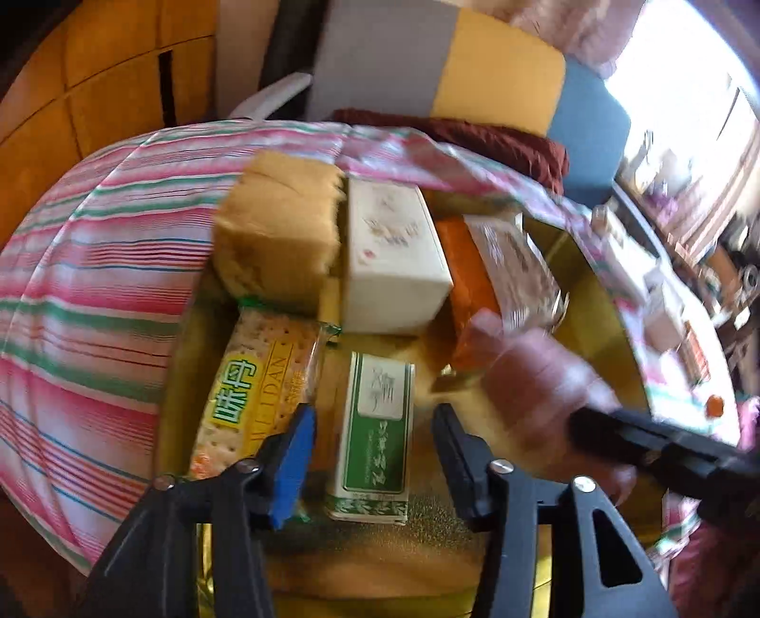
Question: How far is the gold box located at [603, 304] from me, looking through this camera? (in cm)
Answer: approx. 17.8 cm

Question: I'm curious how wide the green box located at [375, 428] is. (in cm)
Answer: approx. 2.8 cm

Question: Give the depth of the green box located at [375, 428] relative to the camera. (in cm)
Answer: approx. 11.4 cm

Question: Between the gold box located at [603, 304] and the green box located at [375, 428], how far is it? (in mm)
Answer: approx. 202 mm

